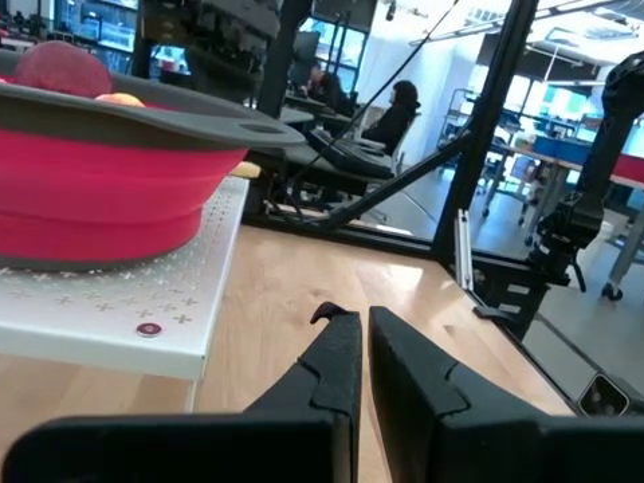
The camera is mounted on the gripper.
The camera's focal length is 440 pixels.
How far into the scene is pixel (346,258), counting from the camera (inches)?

28.6 in

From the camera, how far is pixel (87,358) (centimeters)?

16.1 cm

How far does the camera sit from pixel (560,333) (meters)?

3.020 m

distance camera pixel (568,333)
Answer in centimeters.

313.0 cm

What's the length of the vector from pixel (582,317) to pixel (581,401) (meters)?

3.595 m

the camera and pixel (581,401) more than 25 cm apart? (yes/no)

yes

